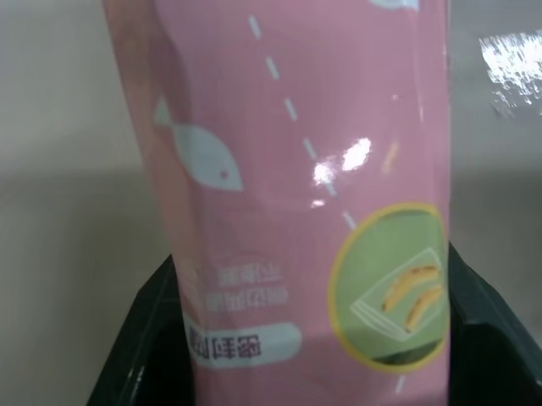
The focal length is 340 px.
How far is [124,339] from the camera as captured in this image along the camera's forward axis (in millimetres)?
60

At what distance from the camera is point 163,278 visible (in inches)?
2.80

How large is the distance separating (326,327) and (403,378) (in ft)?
0.056

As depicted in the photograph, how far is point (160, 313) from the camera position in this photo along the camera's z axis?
2.51 inches

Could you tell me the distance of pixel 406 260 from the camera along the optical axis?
59mm

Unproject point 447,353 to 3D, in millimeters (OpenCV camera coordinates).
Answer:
(33, 28, 62)

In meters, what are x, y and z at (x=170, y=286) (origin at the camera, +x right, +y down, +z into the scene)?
(-0.021, 0.017, 0.069)

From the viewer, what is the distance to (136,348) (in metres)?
0.059

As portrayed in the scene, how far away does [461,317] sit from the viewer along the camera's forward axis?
0.063 metres

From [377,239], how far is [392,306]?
0.040 ft

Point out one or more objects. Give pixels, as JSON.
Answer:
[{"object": "pink box", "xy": [306, 194]}]

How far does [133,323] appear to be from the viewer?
0.063 metres

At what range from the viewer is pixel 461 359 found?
6.4cm

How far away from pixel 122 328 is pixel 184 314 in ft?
0.041
